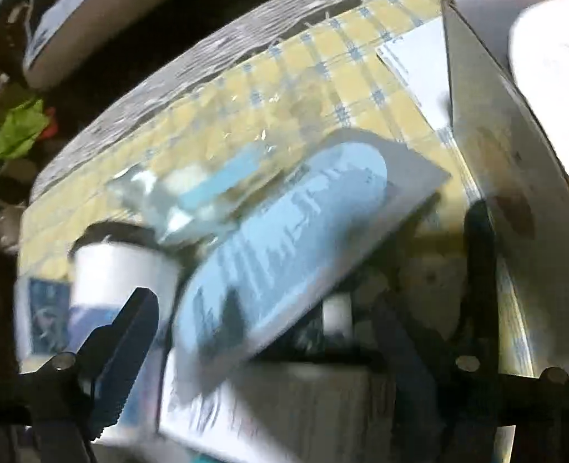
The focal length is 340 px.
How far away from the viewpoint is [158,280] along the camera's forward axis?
19.9 cm

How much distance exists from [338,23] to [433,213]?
0.183 meters

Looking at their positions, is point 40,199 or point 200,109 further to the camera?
point 40,199

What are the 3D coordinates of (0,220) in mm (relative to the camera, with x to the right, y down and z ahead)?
(-951, -13, 865)

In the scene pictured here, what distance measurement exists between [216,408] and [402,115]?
20.9 centimetres

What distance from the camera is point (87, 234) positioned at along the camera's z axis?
0.195 metres

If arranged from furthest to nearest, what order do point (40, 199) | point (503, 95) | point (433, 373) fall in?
point (40, 199) > point (503, 95) > point (433, 373)

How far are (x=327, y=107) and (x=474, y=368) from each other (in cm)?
20.6

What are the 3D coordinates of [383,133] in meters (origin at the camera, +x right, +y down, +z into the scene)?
(0.066, -0.063, 0.212)

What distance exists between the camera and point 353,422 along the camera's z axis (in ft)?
0.386

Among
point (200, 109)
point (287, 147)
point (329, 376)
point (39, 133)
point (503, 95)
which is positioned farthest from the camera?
point (39, 133)

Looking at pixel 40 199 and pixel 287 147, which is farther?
pixel 40 199

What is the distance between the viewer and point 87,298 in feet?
0.580

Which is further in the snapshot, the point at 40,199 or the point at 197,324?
the point at 40,199

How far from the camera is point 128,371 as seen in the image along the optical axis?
8.5 centimetres

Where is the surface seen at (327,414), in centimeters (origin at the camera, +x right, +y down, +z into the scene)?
(1.8, 7.5, 12.5)

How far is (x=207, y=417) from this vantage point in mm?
159

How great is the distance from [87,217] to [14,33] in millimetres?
893

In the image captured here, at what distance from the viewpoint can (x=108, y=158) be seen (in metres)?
0.333

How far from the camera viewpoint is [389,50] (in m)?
0.222

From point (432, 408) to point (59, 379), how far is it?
0.290ft

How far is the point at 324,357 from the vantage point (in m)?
0.147
